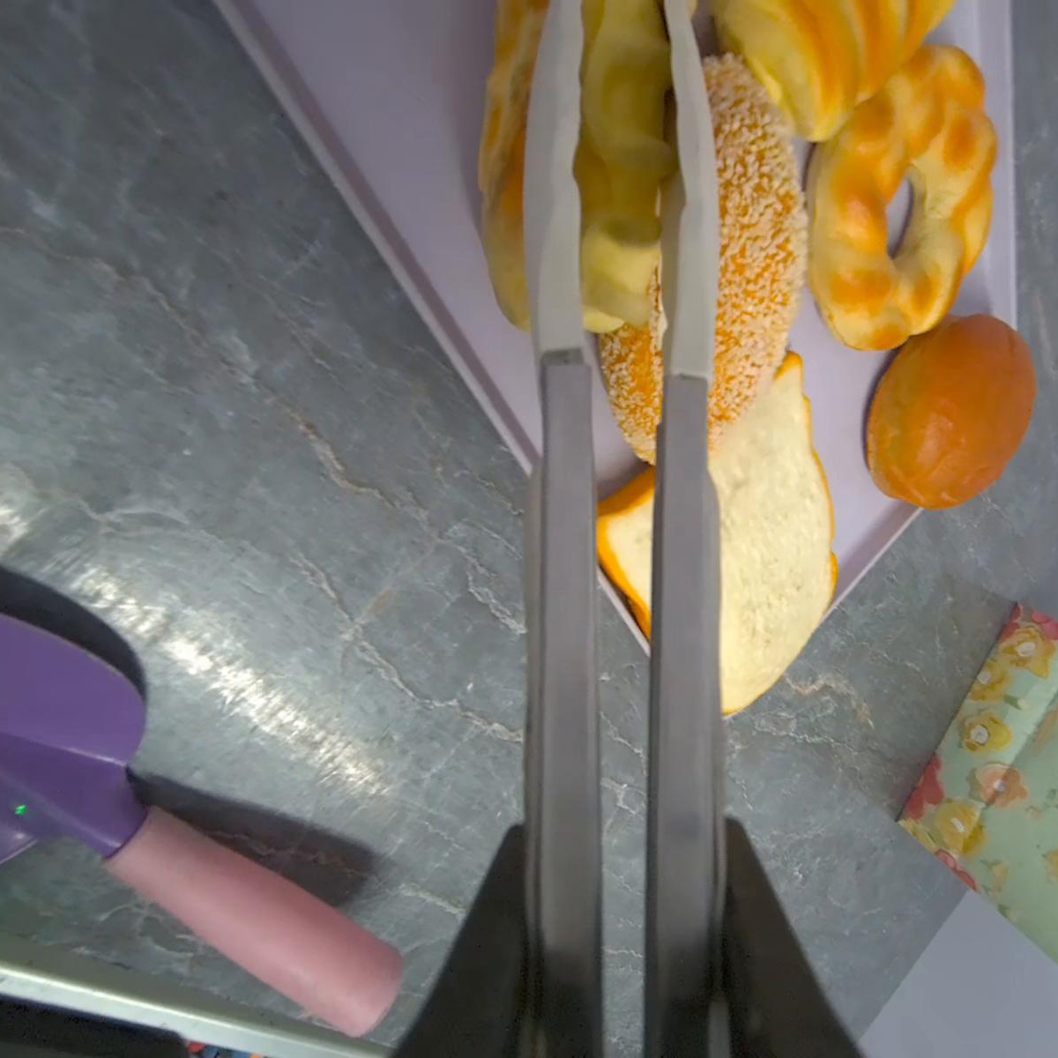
In normalised coordinates running from -1 at the left edge to +1 at the right edge, is the pink handle's horizontal coordinate positive or negative?
Answer:
negative
Taking max over x of the image's centre point and the pink handle, which would be picked, the centre or the object?
Answer:
the centre
